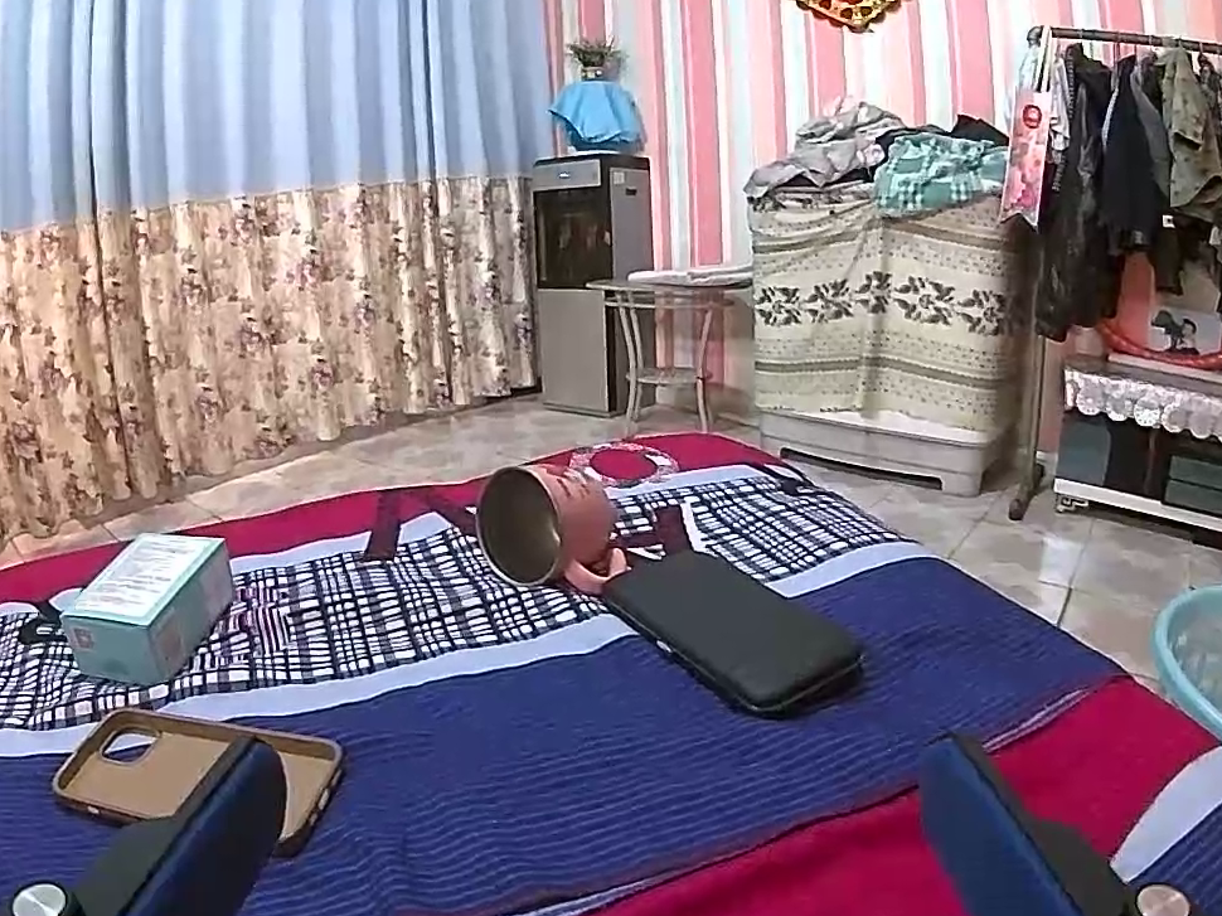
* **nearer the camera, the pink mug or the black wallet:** the black wallet
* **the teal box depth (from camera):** 41 centimetres
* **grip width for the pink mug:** 9 centimetres
